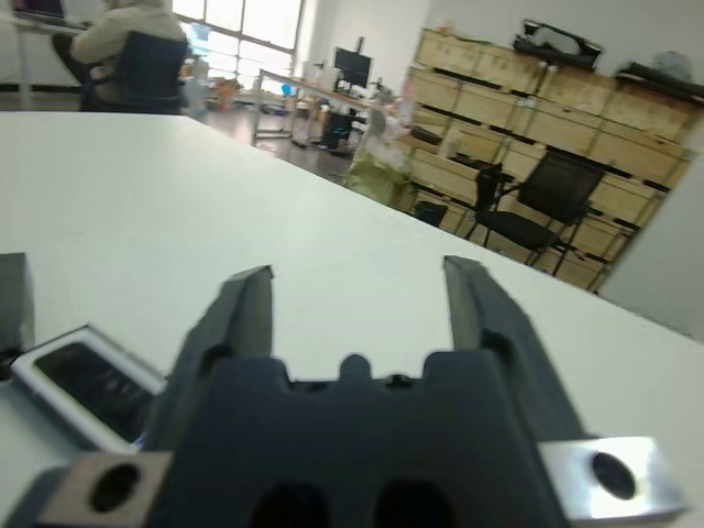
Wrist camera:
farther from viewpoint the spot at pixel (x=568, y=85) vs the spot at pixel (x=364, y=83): spot at pixel (x=364, y=83)
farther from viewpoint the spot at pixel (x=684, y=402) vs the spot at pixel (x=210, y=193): spot at pixel (x=210, y=193)
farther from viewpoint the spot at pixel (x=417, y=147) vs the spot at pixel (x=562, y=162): spot at pixel (x=417, y=147)
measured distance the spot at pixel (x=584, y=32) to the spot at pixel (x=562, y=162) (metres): 1.14
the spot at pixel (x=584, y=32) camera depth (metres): 2.32
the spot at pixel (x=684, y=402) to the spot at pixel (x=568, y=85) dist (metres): 2.71
